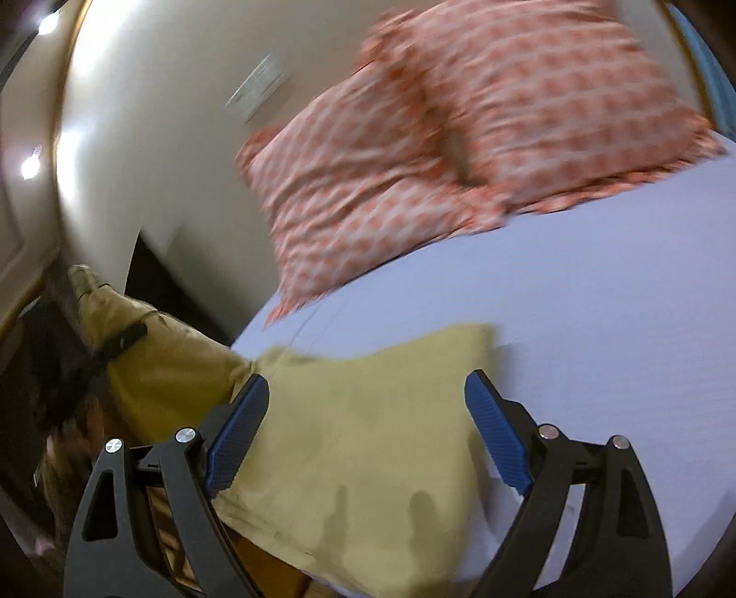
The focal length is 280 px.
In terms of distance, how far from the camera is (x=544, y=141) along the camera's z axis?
9.92 inches

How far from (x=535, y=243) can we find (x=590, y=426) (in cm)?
21.5

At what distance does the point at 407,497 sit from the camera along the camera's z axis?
136mm

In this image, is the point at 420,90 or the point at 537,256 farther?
the point at 420,90

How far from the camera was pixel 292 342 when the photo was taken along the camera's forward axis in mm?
460

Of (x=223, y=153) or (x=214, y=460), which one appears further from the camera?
(x=223, y=153)

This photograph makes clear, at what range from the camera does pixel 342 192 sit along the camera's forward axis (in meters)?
0.493

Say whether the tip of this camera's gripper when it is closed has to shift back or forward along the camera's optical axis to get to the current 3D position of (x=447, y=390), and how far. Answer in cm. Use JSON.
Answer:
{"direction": "forward", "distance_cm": 5.2}

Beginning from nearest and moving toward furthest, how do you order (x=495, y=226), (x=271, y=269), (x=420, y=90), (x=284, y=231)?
1. (x=495, y=226)
2. (x=420, y=90)
3. (x=284, y=231)
4. (x=271, y=269)

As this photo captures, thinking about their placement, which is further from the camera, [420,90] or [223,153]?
[223,153]

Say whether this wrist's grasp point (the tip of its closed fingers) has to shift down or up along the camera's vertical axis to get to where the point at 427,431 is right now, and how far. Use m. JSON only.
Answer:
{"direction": "down", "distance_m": 0.048}

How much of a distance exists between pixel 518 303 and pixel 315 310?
14.17 inches

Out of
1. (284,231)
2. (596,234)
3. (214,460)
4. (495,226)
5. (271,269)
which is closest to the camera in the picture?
(214,460)

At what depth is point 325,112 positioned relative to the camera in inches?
17.32

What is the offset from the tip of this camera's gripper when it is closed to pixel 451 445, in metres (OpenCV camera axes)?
(0.048, 0.050, 0.019)

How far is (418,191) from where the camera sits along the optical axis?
1.446ft

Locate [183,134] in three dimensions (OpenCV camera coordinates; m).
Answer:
(-0.570, -0.511, 0.627)

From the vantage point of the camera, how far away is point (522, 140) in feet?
0.895

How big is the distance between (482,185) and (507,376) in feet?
1.074

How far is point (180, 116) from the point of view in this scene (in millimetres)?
588

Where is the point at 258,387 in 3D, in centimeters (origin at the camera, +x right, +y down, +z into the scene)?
(-4.3, 3.4, 10.3)

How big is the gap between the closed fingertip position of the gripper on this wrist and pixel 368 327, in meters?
0.221

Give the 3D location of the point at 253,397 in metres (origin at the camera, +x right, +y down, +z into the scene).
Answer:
(-0.043, 0.037, 0.096)

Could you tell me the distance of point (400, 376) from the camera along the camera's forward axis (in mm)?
221

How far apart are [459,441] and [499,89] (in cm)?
38.1

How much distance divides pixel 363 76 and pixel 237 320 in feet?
3.451

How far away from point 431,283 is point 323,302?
0.768ft
